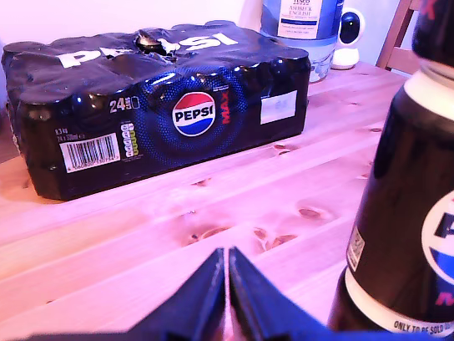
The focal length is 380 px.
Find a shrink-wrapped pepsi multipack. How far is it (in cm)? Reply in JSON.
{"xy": [158, 109], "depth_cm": 44.2}
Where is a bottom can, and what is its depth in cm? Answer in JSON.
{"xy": [420, 221], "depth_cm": 15.5}
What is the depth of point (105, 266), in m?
0.358
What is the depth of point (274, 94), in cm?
51.5
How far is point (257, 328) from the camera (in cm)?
8.1
